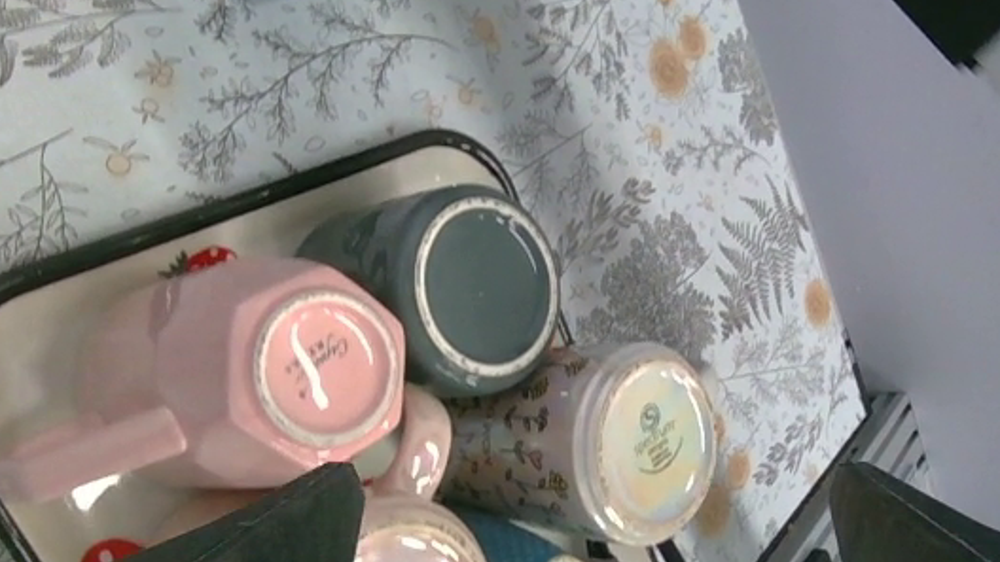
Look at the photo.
For a person facing the camera, which one is on their left, the pink mug located at column 243, row 358 or the dark mug located at column 444, row 252? Answer: The dark mug
If a tape measure were stretched from the dark mug located at column 444, row 252 to the pink mug located at column 243, row 358, which way would it unroll in the image, right or left? Answer: Left
Which side should I shove the tray located at column 2, row 349 from, left or right, so it slides out of the frame across the closer side edge? Answer: Right
Which side of the image centre is crowded by the tray located at column 2, row 349, left or right? Answer: Left
